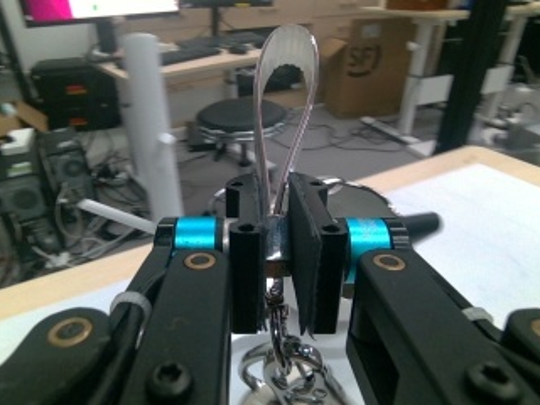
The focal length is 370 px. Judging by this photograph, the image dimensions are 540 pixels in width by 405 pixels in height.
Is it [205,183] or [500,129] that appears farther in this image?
[500,129]

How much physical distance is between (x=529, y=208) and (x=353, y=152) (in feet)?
5.909

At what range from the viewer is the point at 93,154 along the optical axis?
215.4 centimetres

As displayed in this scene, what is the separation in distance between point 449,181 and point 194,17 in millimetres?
2240

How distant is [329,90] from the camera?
9.245 ft

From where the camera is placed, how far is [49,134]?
1594mm

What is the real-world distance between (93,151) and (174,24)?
0.967m

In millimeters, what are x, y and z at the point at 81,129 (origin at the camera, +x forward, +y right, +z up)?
(2483, -1339, 522)

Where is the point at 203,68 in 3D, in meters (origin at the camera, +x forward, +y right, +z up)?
(1.425, -0.266, 0.531)

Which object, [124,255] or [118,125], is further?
[118,125]

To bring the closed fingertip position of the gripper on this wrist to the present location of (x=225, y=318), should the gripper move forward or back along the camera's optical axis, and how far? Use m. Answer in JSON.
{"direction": "back", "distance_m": 0.053}

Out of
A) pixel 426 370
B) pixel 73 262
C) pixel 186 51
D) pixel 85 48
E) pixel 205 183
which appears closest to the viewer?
pixel 426 370

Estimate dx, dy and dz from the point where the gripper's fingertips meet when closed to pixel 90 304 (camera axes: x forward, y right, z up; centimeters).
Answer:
(24.9, -18.7, -9.9)

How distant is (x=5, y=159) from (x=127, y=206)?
1.731ft

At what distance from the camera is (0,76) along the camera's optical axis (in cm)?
233.2

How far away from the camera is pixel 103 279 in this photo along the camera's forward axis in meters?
0.399

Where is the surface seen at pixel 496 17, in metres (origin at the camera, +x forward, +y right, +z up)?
(1.229, 0.725, 0.595)

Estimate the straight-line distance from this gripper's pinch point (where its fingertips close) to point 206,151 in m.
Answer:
2.153

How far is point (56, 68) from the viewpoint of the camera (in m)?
2.262

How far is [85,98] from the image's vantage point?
2.399 m

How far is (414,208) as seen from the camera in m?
0.520

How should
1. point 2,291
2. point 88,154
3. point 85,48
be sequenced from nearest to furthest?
1. point 2,291
2. point 88,154
3. point 85,48

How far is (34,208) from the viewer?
1.272 meters

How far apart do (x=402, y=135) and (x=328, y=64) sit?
81.3 cm

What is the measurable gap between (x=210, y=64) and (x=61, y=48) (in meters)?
1.656

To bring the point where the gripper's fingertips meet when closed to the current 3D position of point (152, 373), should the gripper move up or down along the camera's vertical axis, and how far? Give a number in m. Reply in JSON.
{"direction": "down", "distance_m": 0.016}

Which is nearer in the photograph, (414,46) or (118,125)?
(414,46)
